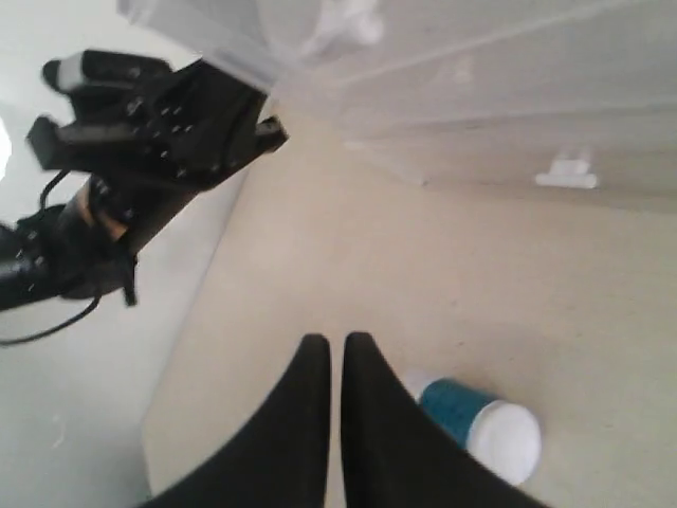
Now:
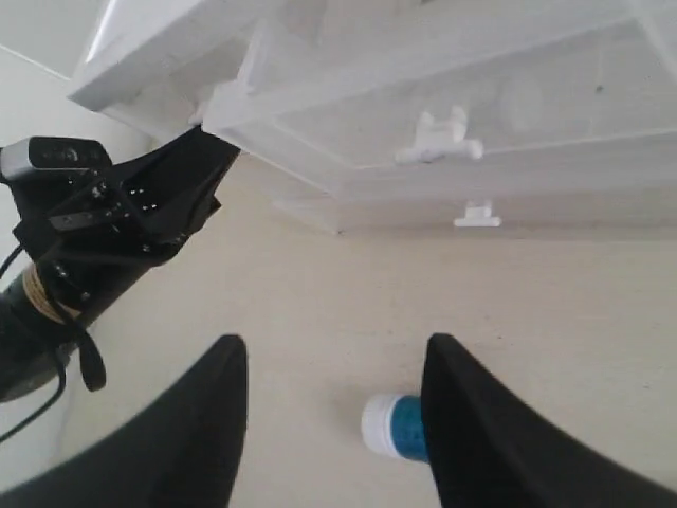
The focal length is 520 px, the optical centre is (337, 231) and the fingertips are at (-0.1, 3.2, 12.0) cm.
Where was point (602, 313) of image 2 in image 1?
out of view
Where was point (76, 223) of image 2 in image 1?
[88, 136]
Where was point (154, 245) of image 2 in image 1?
[189, 170]
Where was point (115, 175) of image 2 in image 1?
[149, 91]
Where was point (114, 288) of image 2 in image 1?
[160, 211]
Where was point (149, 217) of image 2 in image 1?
[176, 139]
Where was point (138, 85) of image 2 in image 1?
out of view
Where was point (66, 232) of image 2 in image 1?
[73, 143]
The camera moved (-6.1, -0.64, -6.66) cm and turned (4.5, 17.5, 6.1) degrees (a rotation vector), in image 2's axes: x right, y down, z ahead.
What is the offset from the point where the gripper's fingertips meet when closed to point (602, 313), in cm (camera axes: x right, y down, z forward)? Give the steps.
Match in image 1: out of view, so can't triangulate
Estimated depth ≈ 28.1 cm
Right of the camera = (x - centre x) * depth / focal length = (602 - 337) * 28.1 / 520 = 14.3 cm
Down from the camera = (y - centre y) * depth / focal length = (313 - 231) * 28.1 / 520 = 4.4 cm
Offset = (right, down, depth) - fingertips = (14.3, 4.4, 28.1) - (-0.1, 3.2, 12.0) = (14.4, 1.2, 16.1) cm
Would the fingertips close on that exact spot? no
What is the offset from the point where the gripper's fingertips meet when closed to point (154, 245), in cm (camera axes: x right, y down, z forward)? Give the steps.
Match in image 1: (189, 170)
Lens distortion: small
Corrected for the turn = (189, 170) rotated by (-4.5, -17.5, -6.1) degrees = (-9, 233)
Disparity in x = -9 - 154 = -163 px
Pixels from centre = -9 - 337 = -346 px
Depth = (focal length * move right - pixels from centre * move ahead) / disparity = (520 * (-6.1) - (-346) * (-6.66)) / (-163) = (-3172 - 2304.36) / (-163) = -5476.36 / (-163) = 33.6 cm
Right of the camera = (x - centre x) * depth / focal length = (154 - 337) * 33.6 / 520 = -11.8 cm
Down from the camera = (y - centre y) * depth / focal length = (245 - 231) * 33.6 / 520 = 0.9 cm
Offset = (right, down, depth) - fingertips = (-11.8, 0.9, 33.6) - (-0.1, 3.2, 12.0) = (-11.7, -2.3, 21.6) cm
Would the fingertips close on that exact spot? no
